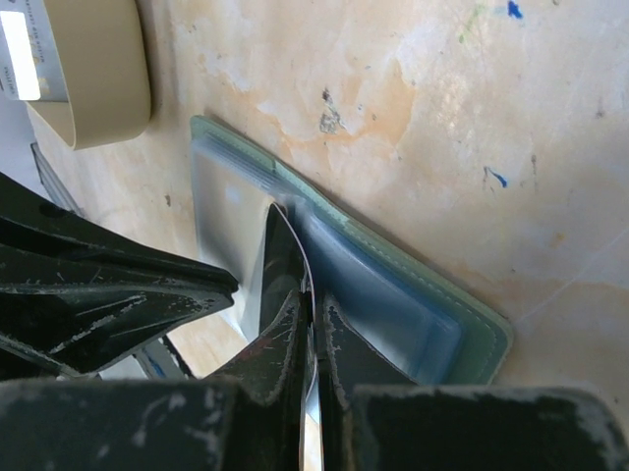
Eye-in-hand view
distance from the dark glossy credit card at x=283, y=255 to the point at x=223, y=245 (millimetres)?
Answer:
59 millimetres.
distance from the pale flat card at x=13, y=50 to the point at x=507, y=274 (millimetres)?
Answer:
351 millimetres.
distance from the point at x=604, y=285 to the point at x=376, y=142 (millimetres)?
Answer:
66 millimetres.
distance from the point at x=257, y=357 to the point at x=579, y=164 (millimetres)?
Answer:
74 millimetres.
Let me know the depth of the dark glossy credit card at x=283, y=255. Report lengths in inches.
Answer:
6 inches.
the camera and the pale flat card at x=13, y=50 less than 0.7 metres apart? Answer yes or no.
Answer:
Yes.
